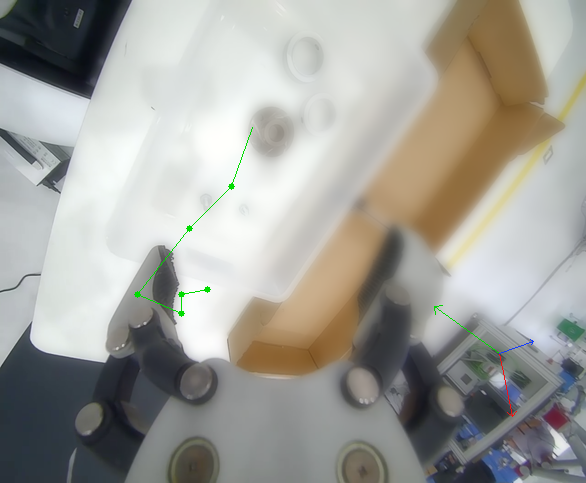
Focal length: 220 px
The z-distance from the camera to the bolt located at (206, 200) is 11 inches.
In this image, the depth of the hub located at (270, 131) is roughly 10 inches.
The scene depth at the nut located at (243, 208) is 12 inches.
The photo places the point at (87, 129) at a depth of 8 inches.
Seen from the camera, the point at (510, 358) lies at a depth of 77 inches.
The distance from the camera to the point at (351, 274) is 17 inches.
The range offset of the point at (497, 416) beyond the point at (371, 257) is 66 inches.
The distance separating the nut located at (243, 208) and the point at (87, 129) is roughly 7 inches.
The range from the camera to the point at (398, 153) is 13 inches.
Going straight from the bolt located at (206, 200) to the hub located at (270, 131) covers 5 inches.
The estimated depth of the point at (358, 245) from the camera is 16 inches.
